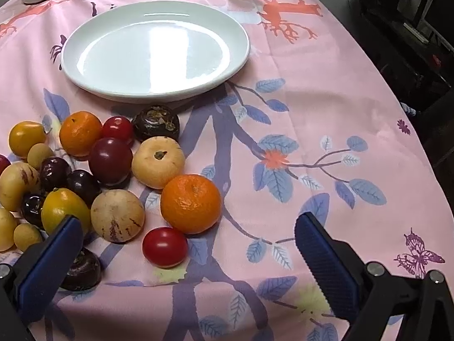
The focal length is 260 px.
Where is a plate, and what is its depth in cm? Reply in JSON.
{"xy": [150, 50], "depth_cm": 34.1}
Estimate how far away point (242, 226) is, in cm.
19.9
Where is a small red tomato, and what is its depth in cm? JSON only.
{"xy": [164, 245], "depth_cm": 16.7}
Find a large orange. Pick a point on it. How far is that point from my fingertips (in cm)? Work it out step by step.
Where the fingertips would meet: at (192, 213), depth ≈ 12.9 cm
Large orange: at (189, 198), depth ≈ 17.8 cm
Forward = object depth - fingertip depth = 17.8 - 12.9 = 4.9 cm
Right of the fingertips ≈ -0.1 cm
Down from the fingertips ≈ 0.3 cm
Straight-line distance = √(forward² + right² + down²) = √(4.9² + (-0.1)² + 0.3²) = 4.9 cm
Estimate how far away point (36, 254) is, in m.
0.072
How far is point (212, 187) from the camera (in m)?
0.186
